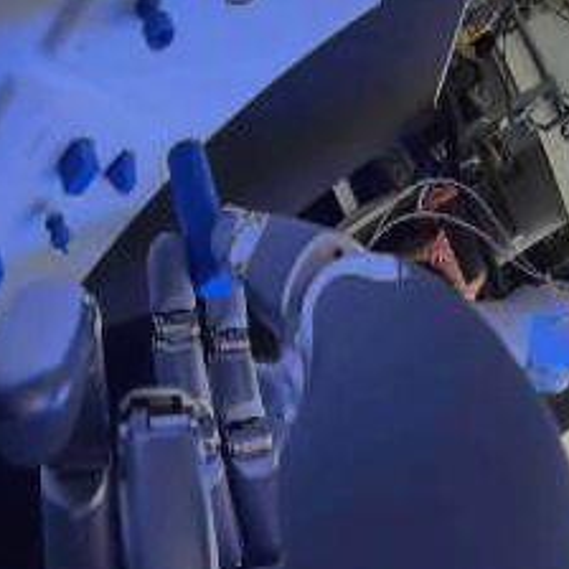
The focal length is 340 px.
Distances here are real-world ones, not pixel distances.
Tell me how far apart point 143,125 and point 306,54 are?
0.427ft

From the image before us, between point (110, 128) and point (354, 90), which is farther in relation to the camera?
point (354, 90)

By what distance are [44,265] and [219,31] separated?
20.5 centimetres

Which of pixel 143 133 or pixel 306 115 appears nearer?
pixel 143 133

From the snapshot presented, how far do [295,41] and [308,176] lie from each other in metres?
0.306

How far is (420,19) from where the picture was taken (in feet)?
0.927

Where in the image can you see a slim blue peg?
[191,209]

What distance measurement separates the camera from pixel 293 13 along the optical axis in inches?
7.91

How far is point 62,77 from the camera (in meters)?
0.137

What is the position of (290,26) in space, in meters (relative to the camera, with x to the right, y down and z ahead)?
(0.003, -0.139, 0.210)

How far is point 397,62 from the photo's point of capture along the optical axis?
342 millimetres

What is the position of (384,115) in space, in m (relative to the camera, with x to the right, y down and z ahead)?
(0.143, -0.203, 0.475)

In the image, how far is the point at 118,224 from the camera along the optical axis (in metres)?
0.296

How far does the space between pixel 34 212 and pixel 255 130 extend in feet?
0.653

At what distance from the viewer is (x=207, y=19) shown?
16.5cm

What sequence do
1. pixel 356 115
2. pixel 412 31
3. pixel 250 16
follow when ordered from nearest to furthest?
pixel 250 16 < pixel 412 31 < pixel 356 115

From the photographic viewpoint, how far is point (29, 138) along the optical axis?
0.148 metres

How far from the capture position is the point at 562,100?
1.080m
